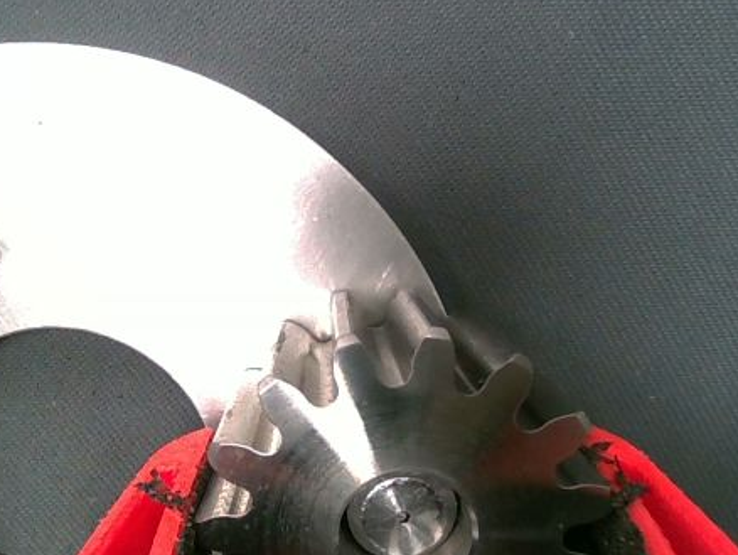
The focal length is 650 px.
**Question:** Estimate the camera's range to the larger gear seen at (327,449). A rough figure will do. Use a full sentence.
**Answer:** The distance from the camera to the larger gear seen at (327,449) comes out to 7 cm.

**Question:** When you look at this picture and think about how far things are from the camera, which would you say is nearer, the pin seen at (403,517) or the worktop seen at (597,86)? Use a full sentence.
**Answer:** When the pin seen at (403,517) and the worktop seen at (597,86) are compared by distance to the camera, the closer is the pin.

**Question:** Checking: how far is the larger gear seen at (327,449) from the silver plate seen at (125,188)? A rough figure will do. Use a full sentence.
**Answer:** As the crow flies, the larger gear seen at (327,449) to the silver plate seen at (125,188) is 5 cm.

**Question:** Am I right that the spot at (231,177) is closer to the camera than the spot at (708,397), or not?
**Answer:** Yep.

